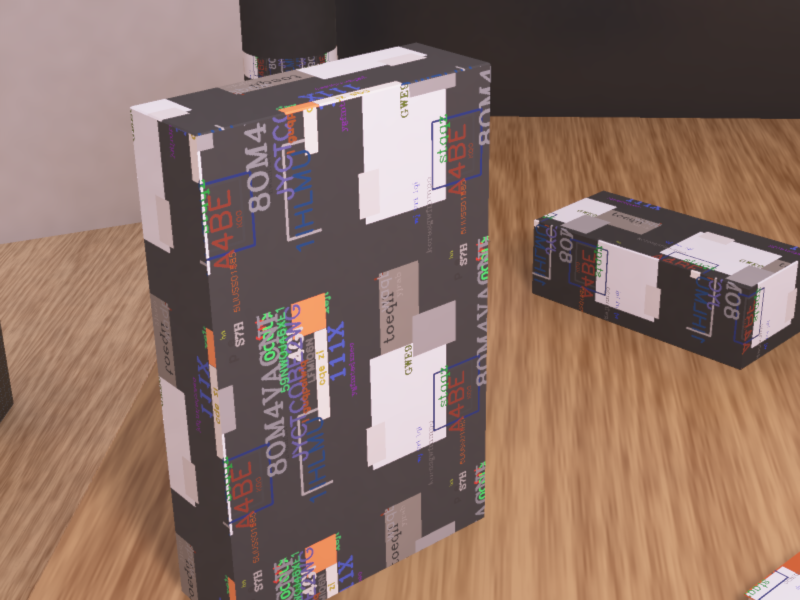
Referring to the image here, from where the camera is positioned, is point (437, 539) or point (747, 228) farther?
point (747, 228)

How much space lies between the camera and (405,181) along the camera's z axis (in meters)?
0.664

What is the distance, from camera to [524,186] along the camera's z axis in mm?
1318

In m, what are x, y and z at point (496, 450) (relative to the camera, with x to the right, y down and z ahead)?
(0.064, 0.099, 0.866)

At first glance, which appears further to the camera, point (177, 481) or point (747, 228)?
point (747, 228)

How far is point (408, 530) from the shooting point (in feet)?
2.472

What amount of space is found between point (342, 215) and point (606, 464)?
0.982 ft

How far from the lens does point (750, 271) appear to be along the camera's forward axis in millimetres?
959

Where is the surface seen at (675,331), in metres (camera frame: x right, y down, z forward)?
(0.208, 0.024, 0.991)

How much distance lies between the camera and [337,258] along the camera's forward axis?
651 mm

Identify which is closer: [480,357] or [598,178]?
[480,357]

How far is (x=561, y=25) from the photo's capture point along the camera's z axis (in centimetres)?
148.1

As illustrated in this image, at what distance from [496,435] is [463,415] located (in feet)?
0.448

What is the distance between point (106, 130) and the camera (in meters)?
3.350

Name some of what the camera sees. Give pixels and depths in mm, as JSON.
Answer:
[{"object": "box", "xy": [319, 316], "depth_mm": 656}]

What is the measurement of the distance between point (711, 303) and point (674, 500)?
0.660ft

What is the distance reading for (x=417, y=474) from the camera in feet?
2.437

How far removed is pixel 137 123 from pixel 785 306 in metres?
0.559
